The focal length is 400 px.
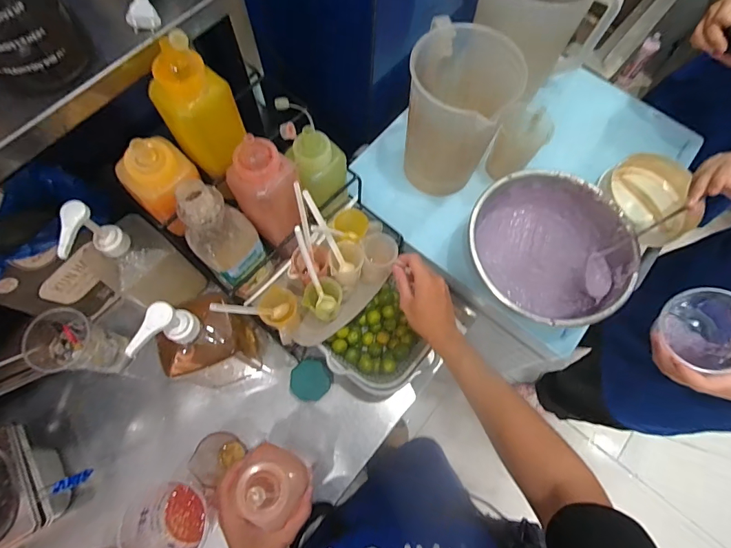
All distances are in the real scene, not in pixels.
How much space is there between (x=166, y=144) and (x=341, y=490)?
0.564m

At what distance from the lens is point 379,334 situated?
715 mm

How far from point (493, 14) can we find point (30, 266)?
0.825m

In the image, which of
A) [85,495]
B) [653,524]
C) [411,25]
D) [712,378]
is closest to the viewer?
[712,378]

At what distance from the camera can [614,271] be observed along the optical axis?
651mm

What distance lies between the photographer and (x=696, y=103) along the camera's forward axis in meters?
0.879

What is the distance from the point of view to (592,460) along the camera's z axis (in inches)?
54.15

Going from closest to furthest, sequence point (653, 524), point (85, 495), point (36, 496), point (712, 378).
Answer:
point (712, 378) → point (36, 496) → point (85, 495) → point (653, 524)

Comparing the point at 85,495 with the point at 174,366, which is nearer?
the point at 174,366

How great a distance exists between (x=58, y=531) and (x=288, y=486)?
495 millimetres

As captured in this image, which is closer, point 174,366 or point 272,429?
point 174,366

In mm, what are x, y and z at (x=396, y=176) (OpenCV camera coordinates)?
(62, -191, 788)

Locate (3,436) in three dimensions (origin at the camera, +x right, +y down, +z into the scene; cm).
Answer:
(-51.6, 23.2, 57.1)

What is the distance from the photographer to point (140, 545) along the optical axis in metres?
0.561

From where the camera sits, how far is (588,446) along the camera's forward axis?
4.517 ft

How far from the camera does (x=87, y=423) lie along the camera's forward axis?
671 millimetres

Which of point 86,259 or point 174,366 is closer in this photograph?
point 174,366

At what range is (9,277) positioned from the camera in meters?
0.544

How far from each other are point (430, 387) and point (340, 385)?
2.491 ft

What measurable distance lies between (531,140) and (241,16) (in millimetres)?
525

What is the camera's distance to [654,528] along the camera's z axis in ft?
4.284

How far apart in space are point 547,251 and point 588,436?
0.983 meters

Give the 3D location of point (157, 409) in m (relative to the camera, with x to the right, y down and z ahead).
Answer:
(-0.359, 0.235, 0.693)
